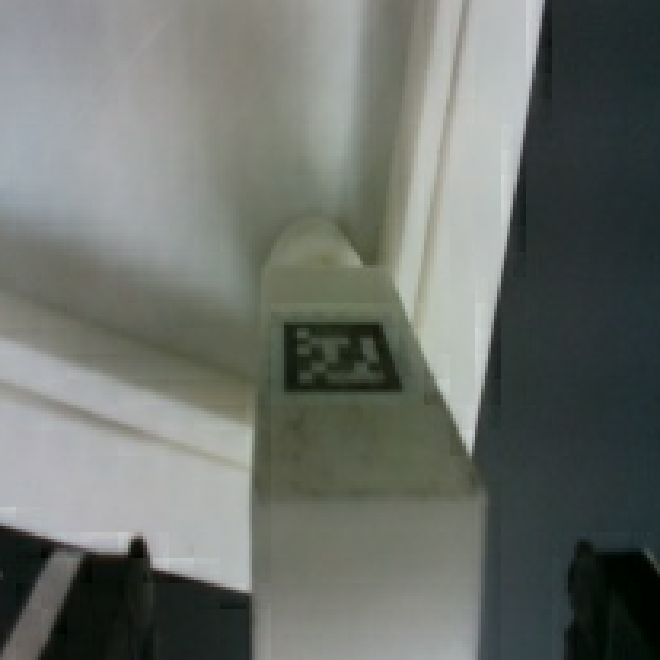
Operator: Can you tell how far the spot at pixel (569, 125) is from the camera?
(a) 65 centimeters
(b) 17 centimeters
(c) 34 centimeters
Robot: (b) 17 centimeters
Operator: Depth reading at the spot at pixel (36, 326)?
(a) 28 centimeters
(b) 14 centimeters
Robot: (b) 14 centimeters
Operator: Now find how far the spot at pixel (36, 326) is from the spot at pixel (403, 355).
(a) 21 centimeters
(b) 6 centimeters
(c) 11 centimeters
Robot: (c) 11 centimeters
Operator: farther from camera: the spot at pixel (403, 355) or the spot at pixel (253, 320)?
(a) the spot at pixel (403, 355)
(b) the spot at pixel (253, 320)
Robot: (b) the spot at pixel (253, 320)
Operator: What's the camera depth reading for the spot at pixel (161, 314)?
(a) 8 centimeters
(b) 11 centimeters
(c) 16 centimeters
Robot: (c) 16 centimeters
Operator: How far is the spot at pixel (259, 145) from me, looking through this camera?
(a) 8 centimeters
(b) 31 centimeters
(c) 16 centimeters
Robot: (c) 16 centimeters
